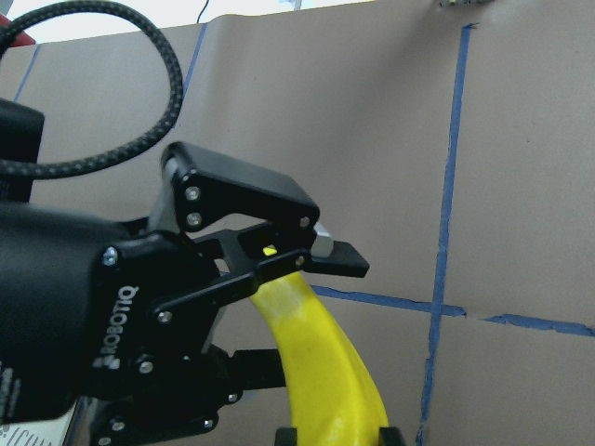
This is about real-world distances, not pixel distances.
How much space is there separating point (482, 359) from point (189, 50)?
1.979 ft

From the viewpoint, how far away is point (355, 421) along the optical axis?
5.73 inches

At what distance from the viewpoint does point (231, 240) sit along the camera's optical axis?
0.658ft

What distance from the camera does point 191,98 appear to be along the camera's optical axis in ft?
2.121

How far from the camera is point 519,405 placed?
37.0cm

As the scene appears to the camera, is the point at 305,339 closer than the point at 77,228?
No

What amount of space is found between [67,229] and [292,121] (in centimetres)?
43.8

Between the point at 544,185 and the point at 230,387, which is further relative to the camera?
the point at 544,185

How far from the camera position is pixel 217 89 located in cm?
63.4

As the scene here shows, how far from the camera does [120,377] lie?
16.8 centimetres

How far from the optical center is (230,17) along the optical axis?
67.6cm

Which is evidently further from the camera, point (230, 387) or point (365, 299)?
point (365, 299)

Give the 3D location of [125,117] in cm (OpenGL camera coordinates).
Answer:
(-27.6, 16.6, -68.6)

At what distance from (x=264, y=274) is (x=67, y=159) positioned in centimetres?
64.4

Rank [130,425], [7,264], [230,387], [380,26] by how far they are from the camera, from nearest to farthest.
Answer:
[7,264] → [130,425] → [230,387] → [380,26]

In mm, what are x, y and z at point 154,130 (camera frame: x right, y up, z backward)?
(-56, 35, -166)

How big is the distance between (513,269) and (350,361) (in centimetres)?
30.0

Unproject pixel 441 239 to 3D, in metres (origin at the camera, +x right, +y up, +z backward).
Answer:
(0.147, -0.018, -0.443)

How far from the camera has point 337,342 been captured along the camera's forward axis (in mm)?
178

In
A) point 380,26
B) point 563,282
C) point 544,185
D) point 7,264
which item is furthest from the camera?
point 380,26

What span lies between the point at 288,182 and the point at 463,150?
334 mm

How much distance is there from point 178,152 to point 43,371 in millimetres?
89

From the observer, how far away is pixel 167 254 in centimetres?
16.2
